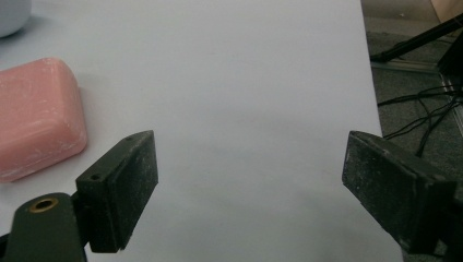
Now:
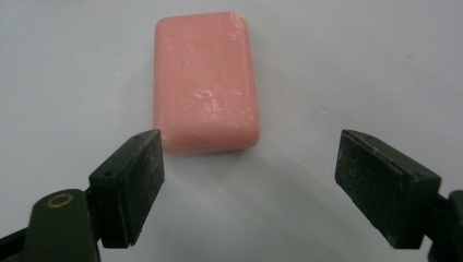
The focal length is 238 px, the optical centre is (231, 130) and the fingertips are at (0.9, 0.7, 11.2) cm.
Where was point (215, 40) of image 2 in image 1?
[27, 76]
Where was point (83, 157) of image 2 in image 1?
out of view
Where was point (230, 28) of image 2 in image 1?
[42, 66]
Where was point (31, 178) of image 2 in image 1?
out of view
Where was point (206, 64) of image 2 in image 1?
[16, 92]
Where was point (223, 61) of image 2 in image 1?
[32, 86]
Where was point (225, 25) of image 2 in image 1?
[37, 66]
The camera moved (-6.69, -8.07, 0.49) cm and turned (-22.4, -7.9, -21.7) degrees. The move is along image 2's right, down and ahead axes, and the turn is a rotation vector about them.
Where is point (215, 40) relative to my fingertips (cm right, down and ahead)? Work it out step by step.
Same point in image 1: (27, 76)
Lens distortion: small
Without the rotation = (27, 76) rotated by (22.4, 7.9, 21.7) degrees = (92, -106)
Shift in y = -106 - 40 = -146 px
Pixels from centre = -106 - 130 = -236 px
Depth = (focal length · move down - pixels from centre · move ahead) / shift = (238 · (-8.07) - (-236) · 0.49) / (-146) = (-1920.66 - (-115.64)) / (-146) = -1805.02 / (-146) = 12.4 cm
Right of the camera = (x - centre x) · depth / focal length = (215 - 231) · 12.4 / 238 = -0.8 cm
Down from the camera = (y - centre y) · depth / focal length = (40 - 130) · 12.4 / 238 = -4.7 cm
Offset = (right, down, depth) - fingertips = (-0.8, -4.7, 12.4) - (0.9, 0.7, 11.2) = (-1.7, -5.4, 1.2) cm
Would closing now pinch that exact spot? no
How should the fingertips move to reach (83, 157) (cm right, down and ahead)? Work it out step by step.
Same point in image 1: out of view, so can't triangulate
Depth by eye ≈ 13.5 cm
Right of the camera = (x - centre x) · depth / focal length = (83 - 231) · 13.5 / 238 = -8.4 cm
Down from the camera = (y - centre y) · depth / focal length = (157 - 130) · 13.5 / 238 = 1.5 cm
Offset = (right, down, depth) - fingertips = (-8.4, 1.5, 13.5) - (0.9, 0.7, 11.2) = (-9.3, 0.8, 2.3) cm
Would closing now pinch that exact spot? no
